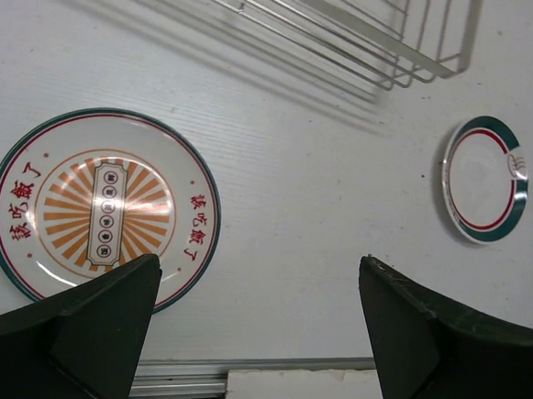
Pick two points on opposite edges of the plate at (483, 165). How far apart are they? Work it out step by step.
Actual span ≈ 17.7 cm
Edge pixels: (475, 118), (493, 241)
Span in pixels = √((493 − 475)² + (241 − 118)²) = 124 px
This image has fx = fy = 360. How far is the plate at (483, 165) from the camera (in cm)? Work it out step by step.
Depth = focal length × actual span ÷ span in pixels = 360 × 17.7 ÷ 124 = 51.4 cm
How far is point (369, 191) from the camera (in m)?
0.44
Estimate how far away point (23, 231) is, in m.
0.29
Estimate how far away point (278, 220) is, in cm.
38.9
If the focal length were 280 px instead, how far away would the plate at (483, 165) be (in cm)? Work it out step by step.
Depth = focal length × actual span ÷ span in pixels = 280 × 17.7 ÷ 124 = 40.0 cm
